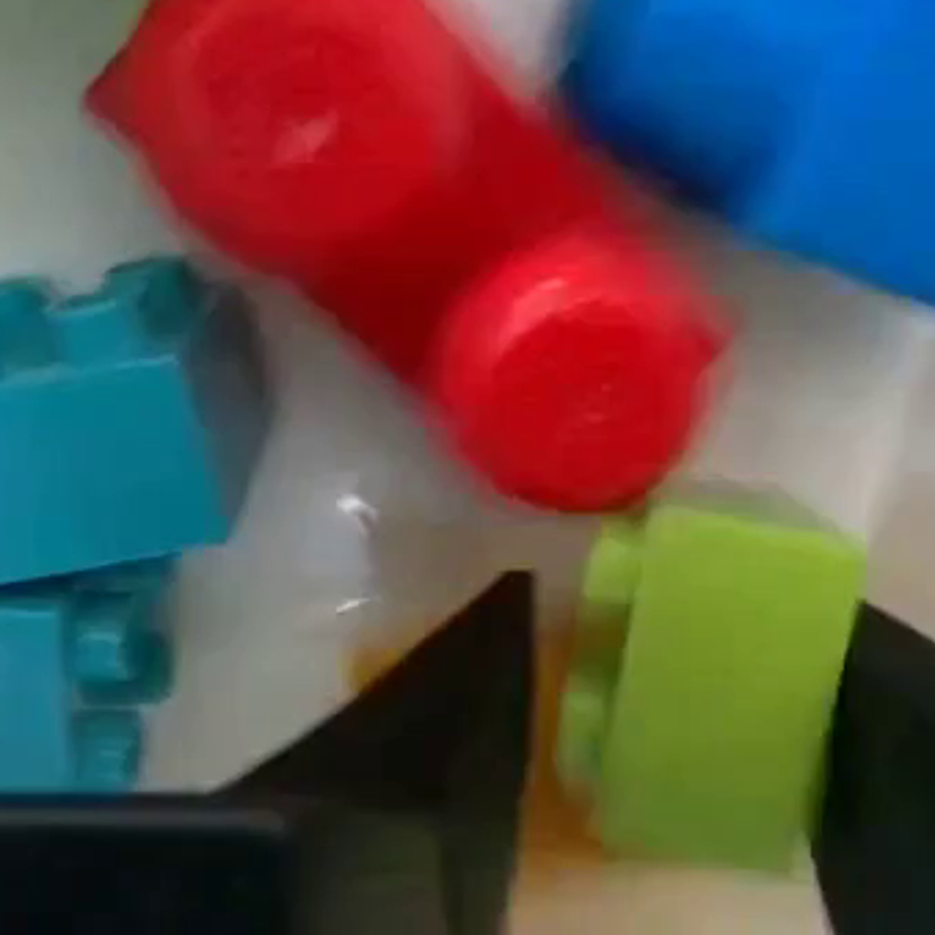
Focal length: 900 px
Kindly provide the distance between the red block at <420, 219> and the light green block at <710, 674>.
Around 4.7 centimeters
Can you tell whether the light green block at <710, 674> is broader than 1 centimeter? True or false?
True
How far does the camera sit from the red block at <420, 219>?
Around 7.3 centimeters
